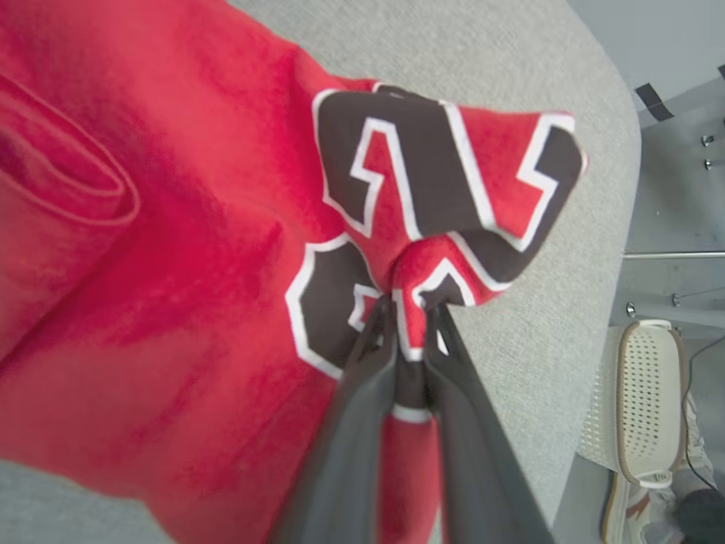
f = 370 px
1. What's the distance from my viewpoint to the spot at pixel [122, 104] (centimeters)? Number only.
10.0
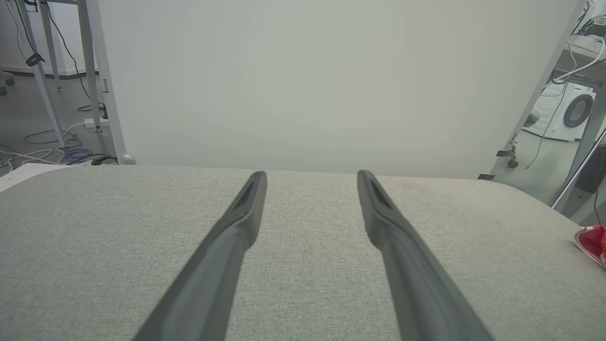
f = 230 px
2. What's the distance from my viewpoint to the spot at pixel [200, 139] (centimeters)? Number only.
67.1
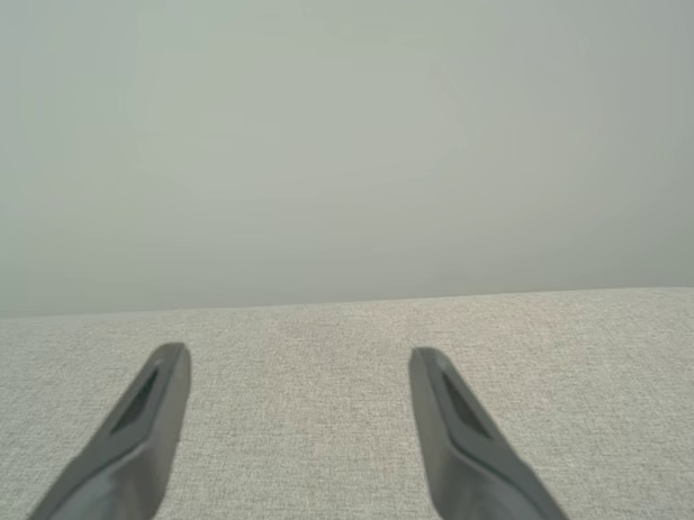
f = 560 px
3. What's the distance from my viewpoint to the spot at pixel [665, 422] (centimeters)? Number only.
31.3
